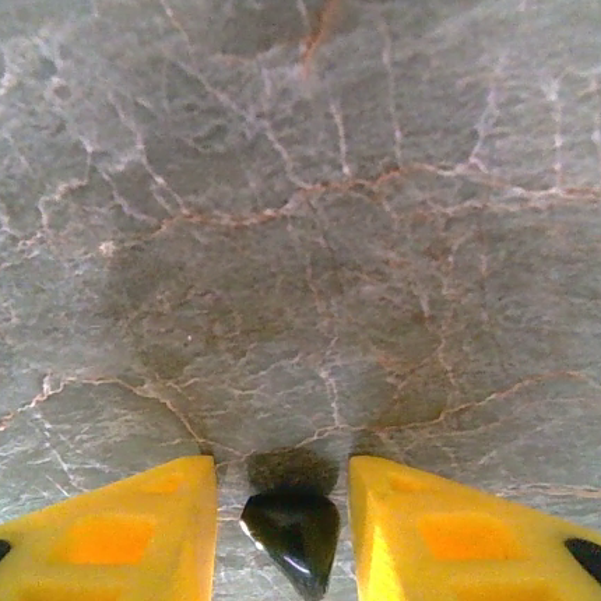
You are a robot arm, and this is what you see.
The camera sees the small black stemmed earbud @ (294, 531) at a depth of 9 centimeters.
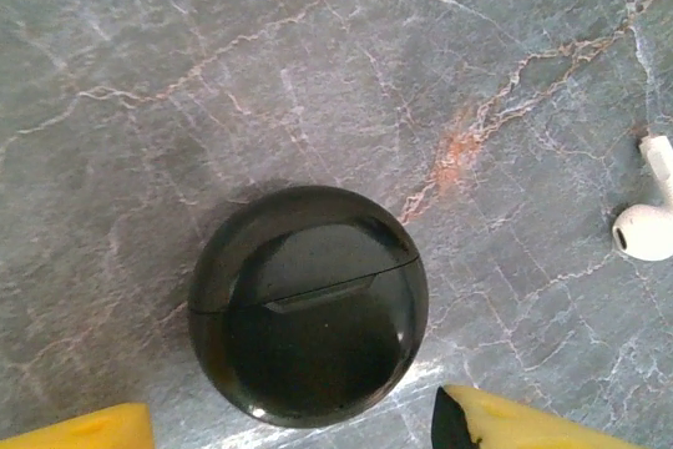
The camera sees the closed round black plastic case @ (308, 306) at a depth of 9 centimeters.
